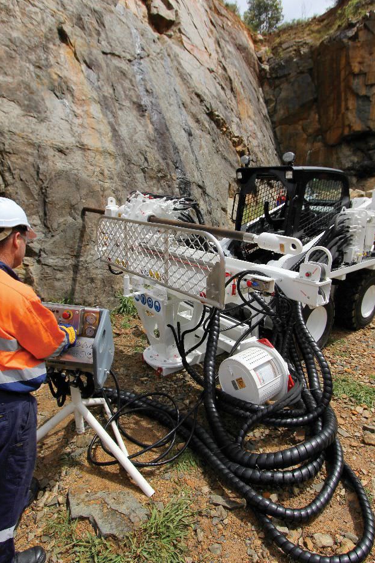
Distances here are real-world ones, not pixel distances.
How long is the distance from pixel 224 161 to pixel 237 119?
2778 millimetres

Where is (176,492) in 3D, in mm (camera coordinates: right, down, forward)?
(-70, 1365, 2408)

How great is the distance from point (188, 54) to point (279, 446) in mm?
8848

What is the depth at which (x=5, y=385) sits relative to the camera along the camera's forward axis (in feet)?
5.61

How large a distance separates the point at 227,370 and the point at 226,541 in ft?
3.62

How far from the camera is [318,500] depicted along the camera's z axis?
2276mm

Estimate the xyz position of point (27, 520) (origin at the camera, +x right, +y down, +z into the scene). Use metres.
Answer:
(-0.96, 1.43, 2.23)

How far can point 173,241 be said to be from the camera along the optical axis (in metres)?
3.16

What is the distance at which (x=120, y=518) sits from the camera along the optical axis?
2.17 meters

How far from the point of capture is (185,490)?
2420 millimetres

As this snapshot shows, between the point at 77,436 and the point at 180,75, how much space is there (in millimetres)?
7681

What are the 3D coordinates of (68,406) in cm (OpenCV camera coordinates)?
(-80, 84, 250)

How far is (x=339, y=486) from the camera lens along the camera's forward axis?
251 centimetres

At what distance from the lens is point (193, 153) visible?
24.3 feet

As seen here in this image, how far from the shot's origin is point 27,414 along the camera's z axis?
1.82 meters

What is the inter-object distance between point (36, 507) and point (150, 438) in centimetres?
89

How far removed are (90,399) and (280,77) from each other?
1577cm

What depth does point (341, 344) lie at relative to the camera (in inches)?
178

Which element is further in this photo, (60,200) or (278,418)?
(60,200)

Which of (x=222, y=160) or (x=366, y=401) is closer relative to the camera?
(x=366, y=401)

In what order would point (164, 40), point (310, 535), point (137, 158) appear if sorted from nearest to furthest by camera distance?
point (310, 535) < point (137, 158) < point (164, 40)

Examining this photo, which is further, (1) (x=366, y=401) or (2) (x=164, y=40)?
(2) (x=164, y=40)

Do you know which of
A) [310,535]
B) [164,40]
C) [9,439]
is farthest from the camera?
[164,40]
